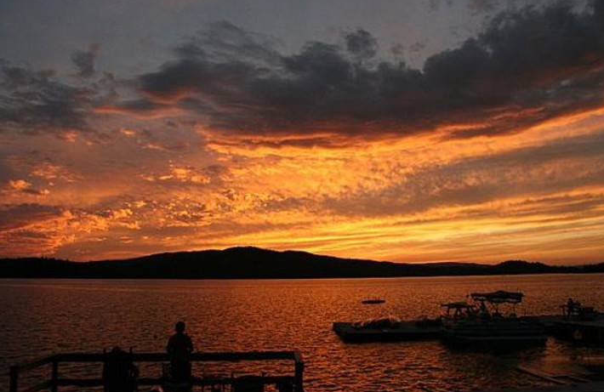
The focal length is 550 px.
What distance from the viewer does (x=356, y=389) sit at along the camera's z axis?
2744 cm

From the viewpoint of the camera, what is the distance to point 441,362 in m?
35.1

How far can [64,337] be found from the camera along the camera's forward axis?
55380 mm

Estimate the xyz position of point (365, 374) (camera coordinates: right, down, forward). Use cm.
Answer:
(364, 1025, 3143)

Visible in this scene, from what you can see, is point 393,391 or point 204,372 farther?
point 204,372

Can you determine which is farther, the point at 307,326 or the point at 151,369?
the point at 307,326

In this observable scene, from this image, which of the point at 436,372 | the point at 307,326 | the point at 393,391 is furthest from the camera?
the point at 307,326

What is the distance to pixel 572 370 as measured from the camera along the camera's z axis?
89.1 ft

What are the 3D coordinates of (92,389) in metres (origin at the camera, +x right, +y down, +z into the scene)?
(-9.86, 9.13, 26.08)

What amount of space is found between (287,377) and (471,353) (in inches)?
1141

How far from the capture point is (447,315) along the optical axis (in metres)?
53.4

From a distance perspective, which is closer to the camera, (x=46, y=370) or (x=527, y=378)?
(x=527, y=378)

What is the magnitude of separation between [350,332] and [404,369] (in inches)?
556

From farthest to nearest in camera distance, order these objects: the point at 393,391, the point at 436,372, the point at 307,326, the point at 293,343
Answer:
the point at 307,326 > the point at 293,343 > the point at 436,372 > the point at 393,391

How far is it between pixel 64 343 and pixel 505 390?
4930 centimetres

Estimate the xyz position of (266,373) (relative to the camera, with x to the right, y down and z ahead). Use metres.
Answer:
(-1.99, 10.05, 31.09)

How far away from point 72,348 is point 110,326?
19.2 metres

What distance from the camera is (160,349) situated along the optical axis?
46.3m

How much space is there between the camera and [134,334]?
5877cm

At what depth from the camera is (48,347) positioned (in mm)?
47225

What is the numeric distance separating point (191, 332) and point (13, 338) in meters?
17.7

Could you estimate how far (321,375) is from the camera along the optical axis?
3152cm

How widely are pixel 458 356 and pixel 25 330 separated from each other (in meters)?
47.0
